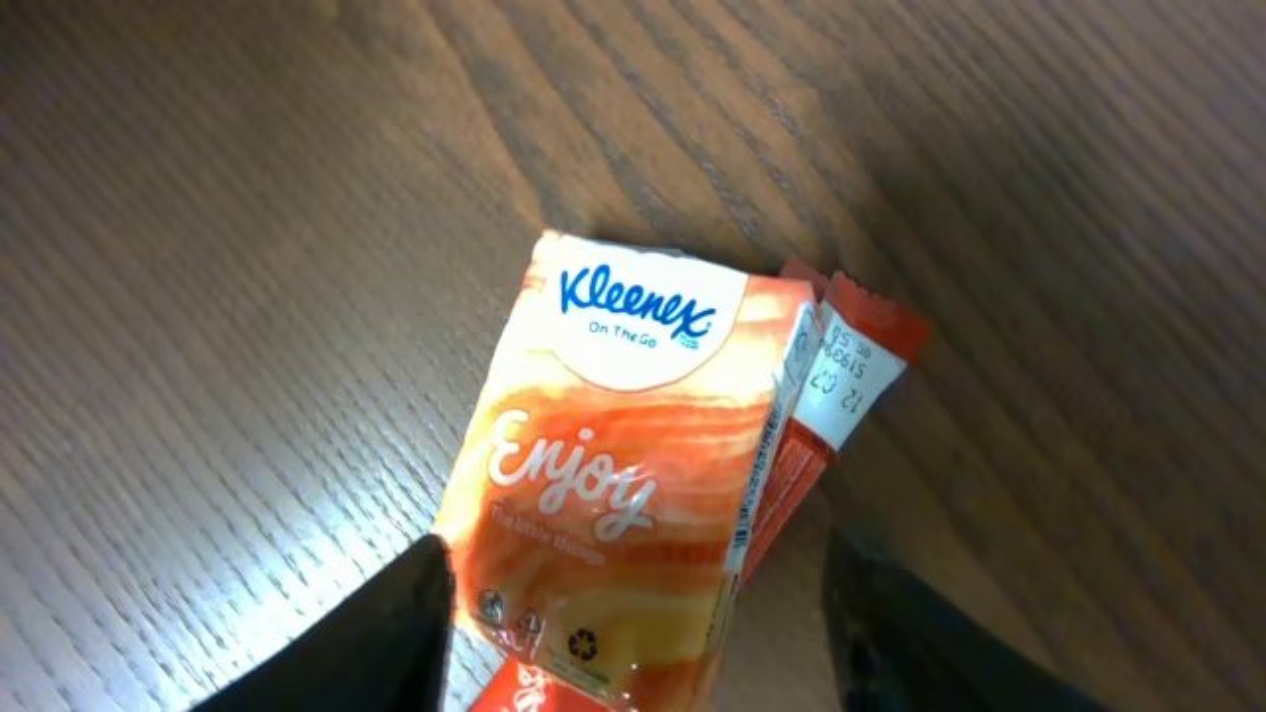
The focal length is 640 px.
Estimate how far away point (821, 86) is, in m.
0.150
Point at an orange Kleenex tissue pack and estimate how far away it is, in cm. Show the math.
Position in the image: (657, 347)
Endpoints: (550, 672), (685, 255)
Apparent size = √((685 − 550)² + (672 − 255)²) = 438 px
Real size ≈ 7.0 cm
Depth = focal length × real size ÷ apparent size = 640 × 7.0 ÷ 438 = 10.2 cm
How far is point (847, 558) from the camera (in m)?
0.084
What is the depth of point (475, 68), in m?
0.147
